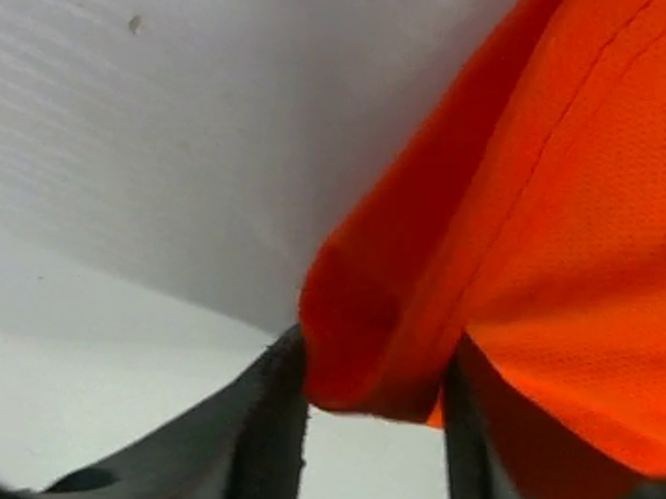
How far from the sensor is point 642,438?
0.517 ft

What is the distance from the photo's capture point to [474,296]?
125mm

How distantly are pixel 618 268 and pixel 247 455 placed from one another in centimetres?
7.0

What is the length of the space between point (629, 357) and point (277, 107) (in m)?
0.08

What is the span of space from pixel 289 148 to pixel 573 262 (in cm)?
5.0

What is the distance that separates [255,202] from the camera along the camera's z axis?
12.3cm

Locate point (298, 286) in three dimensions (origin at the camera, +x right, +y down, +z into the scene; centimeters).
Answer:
(-0.6, 0.7, 13.8)

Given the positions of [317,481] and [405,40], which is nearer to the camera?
[405,40]

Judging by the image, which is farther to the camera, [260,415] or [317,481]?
[317,481]

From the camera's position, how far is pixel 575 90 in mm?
96

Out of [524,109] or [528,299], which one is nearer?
[524,109]

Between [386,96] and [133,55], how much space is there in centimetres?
3.6

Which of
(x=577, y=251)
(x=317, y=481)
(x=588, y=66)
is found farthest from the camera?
(x=317, y=481)

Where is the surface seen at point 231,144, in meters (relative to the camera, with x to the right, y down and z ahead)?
(-0.016, -0.016, 0.115)

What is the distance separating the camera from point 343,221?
0.409 feet

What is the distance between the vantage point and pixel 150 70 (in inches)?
4.18

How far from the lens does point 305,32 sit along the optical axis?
100mm

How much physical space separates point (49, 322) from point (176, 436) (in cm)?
7.5

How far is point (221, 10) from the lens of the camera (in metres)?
0.10

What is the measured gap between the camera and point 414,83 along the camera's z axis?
10.4cm

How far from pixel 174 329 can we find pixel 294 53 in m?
0.07

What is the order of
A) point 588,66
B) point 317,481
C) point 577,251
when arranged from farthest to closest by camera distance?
1. point 317,481
2. point 577,251
3. point 588,66

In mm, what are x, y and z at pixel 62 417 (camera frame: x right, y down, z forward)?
(-64, 40, 180)
